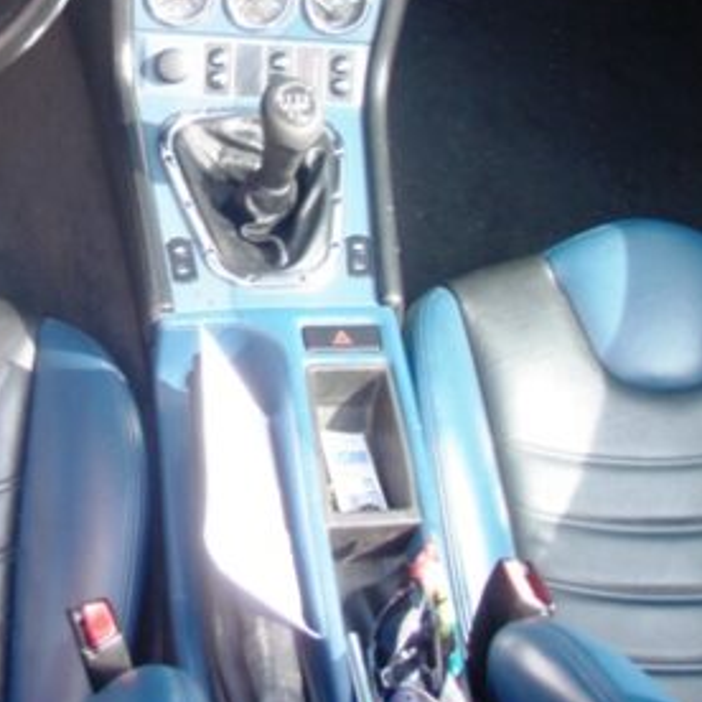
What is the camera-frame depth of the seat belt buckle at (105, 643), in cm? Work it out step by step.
Edge pixels: (86, 601), (113, 680)
Real size across the view ~ 5.7 cm
Size in pixels = sqrt((113 - 86)**2 + (680 - 601)**2) = 83 px
Focal length ~ 1730 px
Depth = focal length * real size / size in pixels = 1730 * 5.7 / 83 = 118.8 cm
